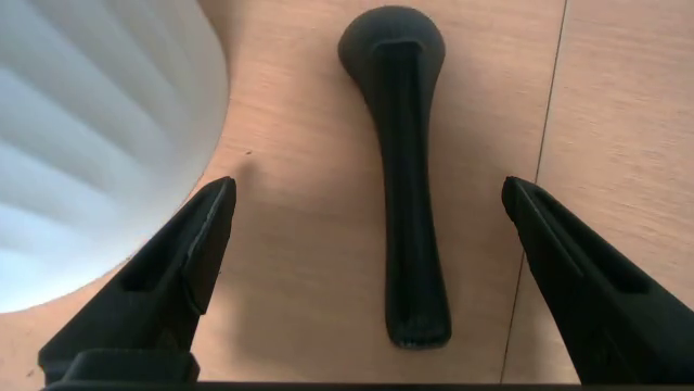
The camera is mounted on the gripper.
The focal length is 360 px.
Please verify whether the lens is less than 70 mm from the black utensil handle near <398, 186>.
No

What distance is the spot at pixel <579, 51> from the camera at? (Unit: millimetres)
168 mm

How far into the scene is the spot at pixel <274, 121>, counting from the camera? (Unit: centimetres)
16.1 cm

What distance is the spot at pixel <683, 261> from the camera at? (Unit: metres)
0.128 m

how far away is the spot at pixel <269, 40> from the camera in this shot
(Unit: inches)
6.9 in

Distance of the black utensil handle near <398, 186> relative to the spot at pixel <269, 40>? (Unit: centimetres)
10.1 cm

